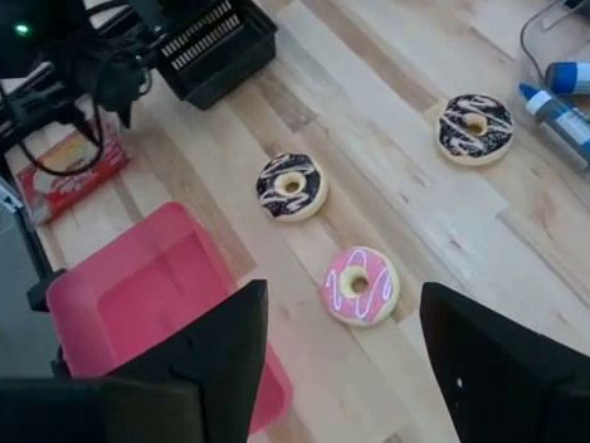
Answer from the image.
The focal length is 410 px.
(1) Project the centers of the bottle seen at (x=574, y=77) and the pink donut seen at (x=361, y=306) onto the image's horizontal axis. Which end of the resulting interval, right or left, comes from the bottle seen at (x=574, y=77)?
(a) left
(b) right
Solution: (b)
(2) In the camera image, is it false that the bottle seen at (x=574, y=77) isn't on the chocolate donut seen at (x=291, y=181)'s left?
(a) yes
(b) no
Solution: (b)
